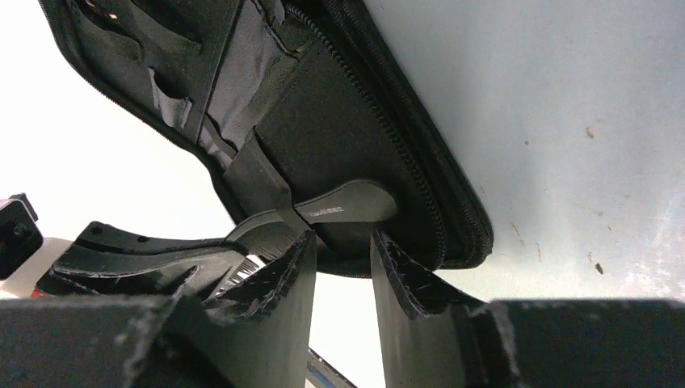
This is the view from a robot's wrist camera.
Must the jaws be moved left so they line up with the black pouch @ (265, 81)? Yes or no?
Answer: Yes
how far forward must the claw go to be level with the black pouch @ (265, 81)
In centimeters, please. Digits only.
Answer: 4.6
